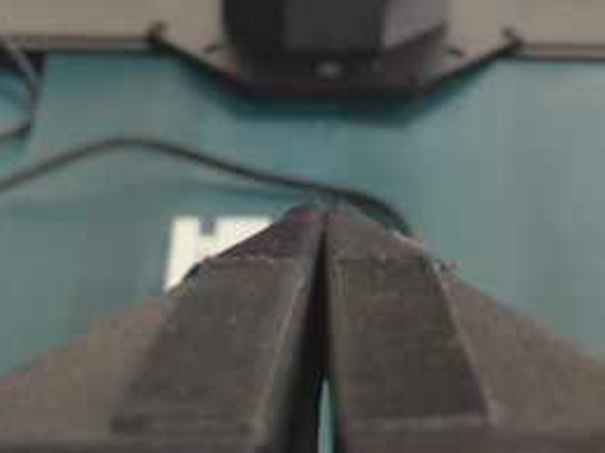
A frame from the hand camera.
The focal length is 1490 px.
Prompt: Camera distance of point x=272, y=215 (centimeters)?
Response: 68.3 centimeters

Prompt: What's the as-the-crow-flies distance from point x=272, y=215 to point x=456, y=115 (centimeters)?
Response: 13.0 centimeters

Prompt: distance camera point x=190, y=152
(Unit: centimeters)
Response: 72.0 centimeters

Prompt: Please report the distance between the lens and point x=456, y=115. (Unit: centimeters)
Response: 75.8 centimeters

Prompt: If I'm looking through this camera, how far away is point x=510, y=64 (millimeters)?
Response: 803 millimeters

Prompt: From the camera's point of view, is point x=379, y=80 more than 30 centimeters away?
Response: yes

